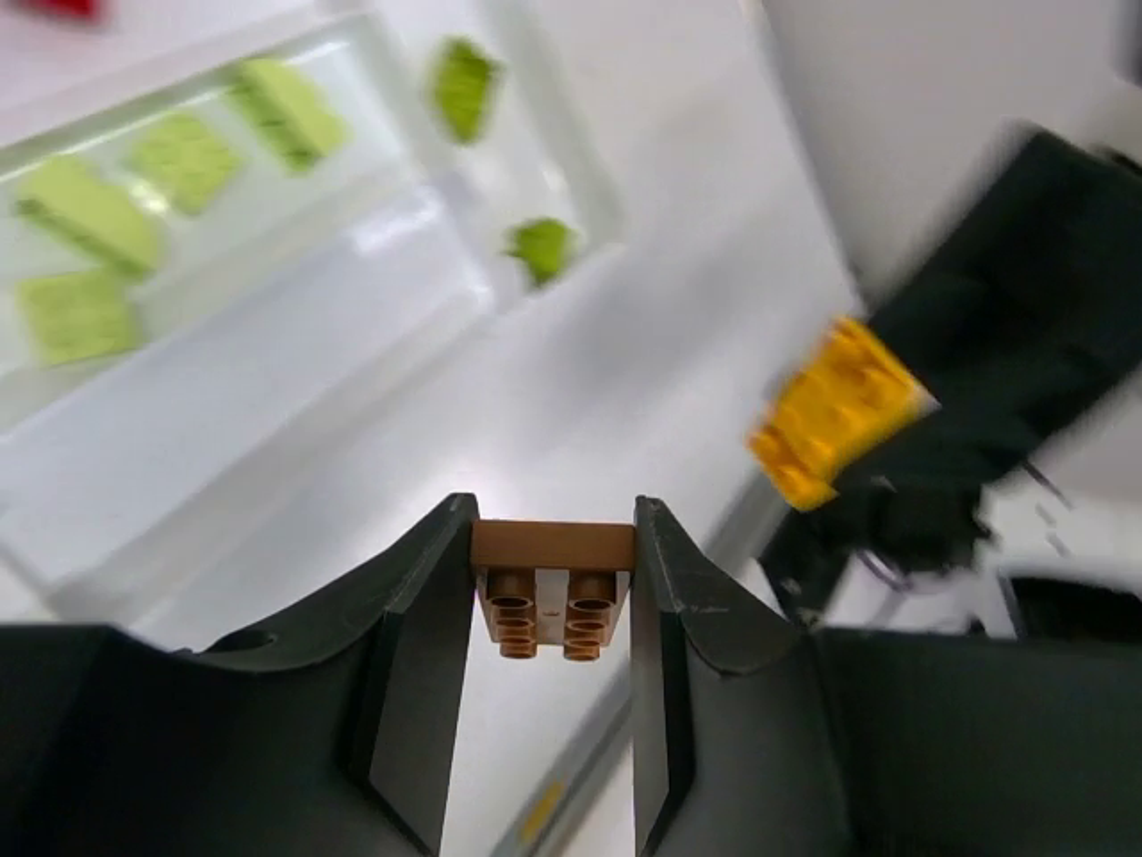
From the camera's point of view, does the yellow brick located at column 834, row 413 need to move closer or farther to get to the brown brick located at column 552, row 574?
closer
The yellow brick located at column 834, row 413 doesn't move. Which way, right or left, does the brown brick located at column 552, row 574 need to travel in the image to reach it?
right
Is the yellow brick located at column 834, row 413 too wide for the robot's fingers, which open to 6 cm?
no
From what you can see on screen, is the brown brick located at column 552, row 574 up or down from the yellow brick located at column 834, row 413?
down
